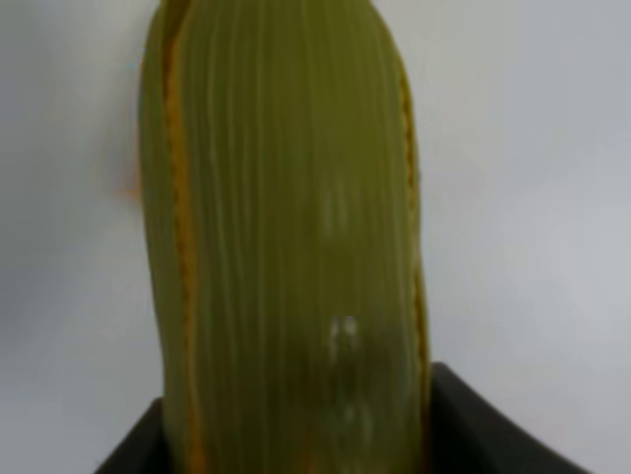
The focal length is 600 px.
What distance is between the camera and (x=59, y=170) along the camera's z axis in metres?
0.236

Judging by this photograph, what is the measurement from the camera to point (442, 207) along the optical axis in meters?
0.251

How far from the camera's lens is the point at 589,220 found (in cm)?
25.6

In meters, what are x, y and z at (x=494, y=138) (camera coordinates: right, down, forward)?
(0.075, -0.039, 0.250)

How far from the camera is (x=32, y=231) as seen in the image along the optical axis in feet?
0.778

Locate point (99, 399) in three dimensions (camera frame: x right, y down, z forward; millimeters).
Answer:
(-87, 67, 246)

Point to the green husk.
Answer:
(286, 247)

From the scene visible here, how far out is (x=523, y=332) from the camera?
0.257 meters

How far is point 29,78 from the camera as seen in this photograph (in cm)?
23.2

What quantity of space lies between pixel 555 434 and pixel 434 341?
0.068 m

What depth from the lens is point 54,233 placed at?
0.780ft

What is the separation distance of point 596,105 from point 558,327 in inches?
3.72

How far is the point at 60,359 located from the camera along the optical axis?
24.3cm
